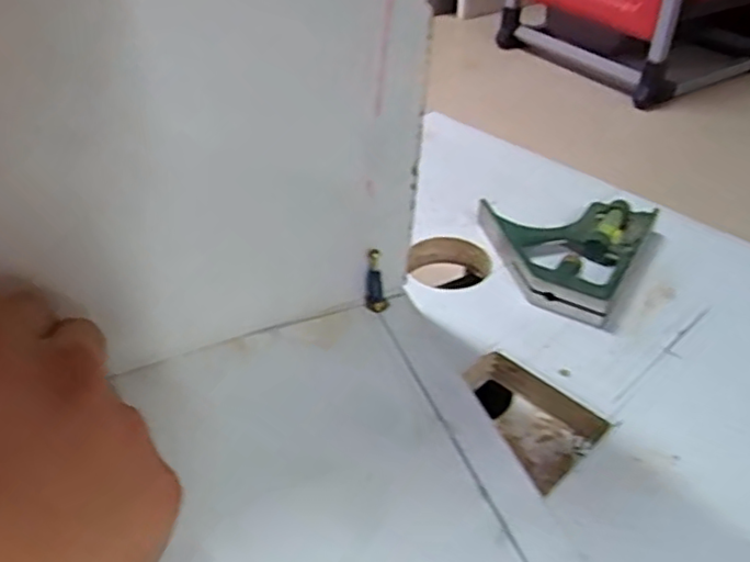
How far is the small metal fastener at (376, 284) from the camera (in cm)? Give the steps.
Edge pixels: (368, 250), (379, 313)
Real span: about 3.0 cm
Apparent span = sqrt((379 - 368)^2 + (313 - 250)^2) = 64 px
Focal length: about 700 px
Distance from the camera = focal length * real span / apparent span = 700 * 3.0 / 64 = 32.8 cm
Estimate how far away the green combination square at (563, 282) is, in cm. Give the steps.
Edge pixels: (477, 219), (656, 219)
Real span: about 10.2 cm
Apparent span = 656 - 477 = 179 px
Distance from the camera = focal length * real span / apparent span = 700 * 10.2 / 179 = 39.9 cm
